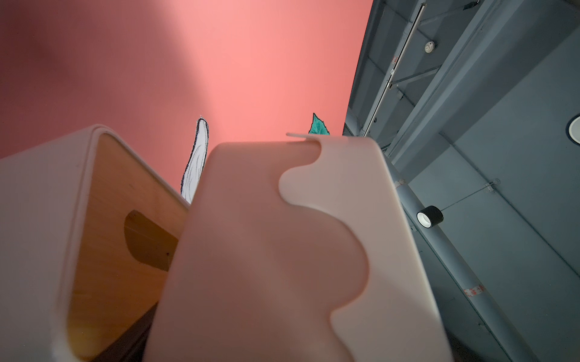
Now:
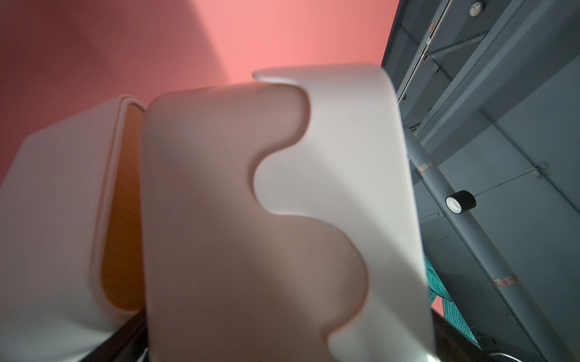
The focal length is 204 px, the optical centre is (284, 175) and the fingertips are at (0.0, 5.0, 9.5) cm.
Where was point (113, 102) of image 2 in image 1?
[85, 133]
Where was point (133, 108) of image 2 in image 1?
[107, 139]
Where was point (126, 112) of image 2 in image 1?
[97, 144]
